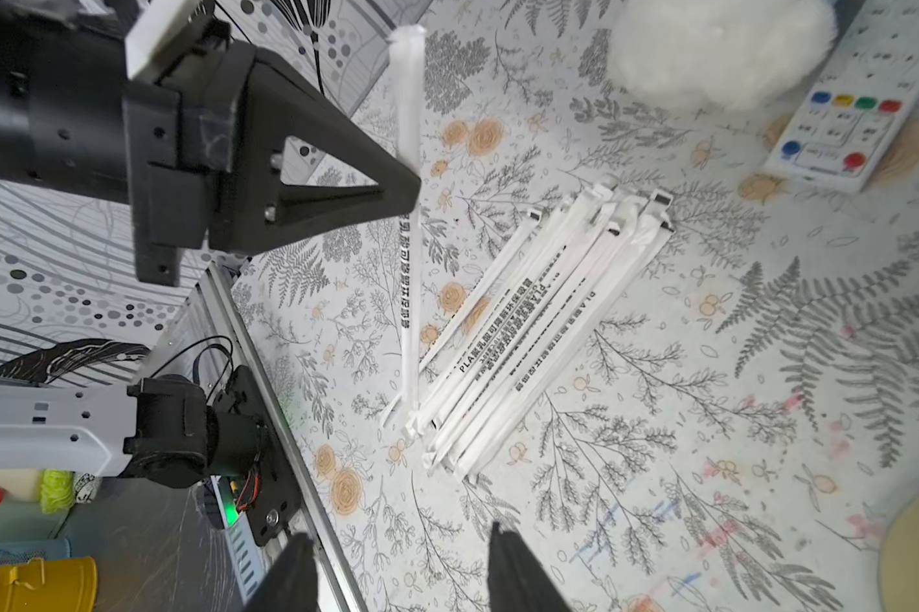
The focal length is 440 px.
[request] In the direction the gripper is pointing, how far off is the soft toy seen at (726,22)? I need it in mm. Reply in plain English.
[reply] In the pointing direction, the distance still to close between the jaws and the soft toy seen at (726,22) is 234 millimetres.
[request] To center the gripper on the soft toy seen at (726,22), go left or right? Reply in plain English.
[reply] To center on the soft toy seen at (726,22), the arm must translate right.
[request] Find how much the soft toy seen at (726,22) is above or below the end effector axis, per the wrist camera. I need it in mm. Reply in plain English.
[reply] According to the wrist camera, the soft toy seen at (726,22) sits relative to the claw's center line at 113 millimetres up.
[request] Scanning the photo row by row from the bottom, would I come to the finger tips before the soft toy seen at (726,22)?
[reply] Yes.
